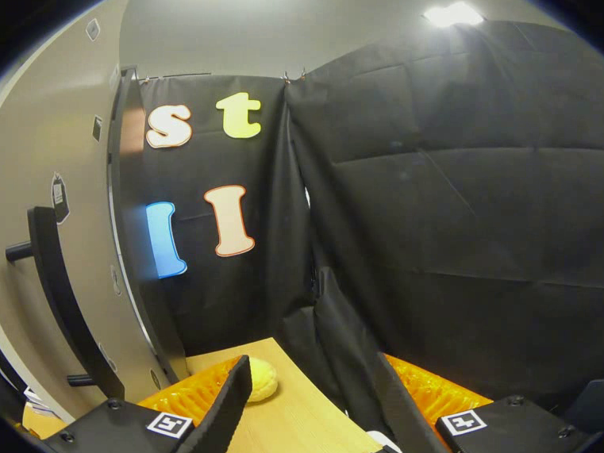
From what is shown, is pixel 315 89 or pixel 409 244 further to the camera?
pixel 315 89

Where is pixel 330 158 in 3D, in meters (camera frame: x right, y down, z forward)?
(0.107, -0.299, 0.942)

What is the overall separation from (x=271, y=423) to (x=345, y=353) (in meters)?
0.572

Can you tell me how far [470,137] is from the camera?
0.537 m

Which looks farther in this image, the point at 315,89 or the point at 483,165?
the point at 315,89

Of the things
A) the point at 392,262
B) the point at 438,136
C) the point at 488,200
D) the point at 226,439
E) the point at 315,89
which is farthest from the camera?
the point at 315,89

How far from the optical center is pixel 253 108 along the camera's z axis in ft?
3.543

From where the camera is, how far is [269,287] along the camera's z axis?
1.081m

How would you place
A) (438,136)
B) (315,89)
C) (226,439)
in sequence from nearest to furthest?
(226,439) → (438,136) → (315,89)

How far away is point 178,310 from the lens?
0.854 meters

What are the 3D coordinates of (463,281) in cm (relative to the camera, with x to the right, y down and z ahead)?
(43.7, 15.7, 57.5)

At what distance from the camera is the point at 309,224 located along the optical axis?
1114mm

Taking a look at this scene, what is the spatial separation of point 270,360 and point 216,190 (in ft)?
2.512

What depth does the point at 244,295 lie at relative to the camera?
3.309 feet

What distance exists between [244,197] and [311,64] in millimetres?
933

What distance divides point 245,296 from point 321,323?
36.3 centimetres

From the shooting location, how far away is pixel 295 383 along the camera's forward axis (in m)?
0.641

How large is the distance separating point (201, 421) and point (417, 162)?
0.778 m

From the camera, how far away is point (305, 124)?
1.043 meters

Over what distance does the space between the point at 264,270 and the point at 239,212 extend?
11.97 inches

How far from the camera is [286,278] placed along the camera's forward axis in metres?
1.086

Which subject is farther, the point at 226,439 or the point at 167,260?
the point at 167,260

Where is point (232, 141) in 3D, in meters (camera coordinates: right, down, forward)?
(-0.298, -0.422, 1.024)
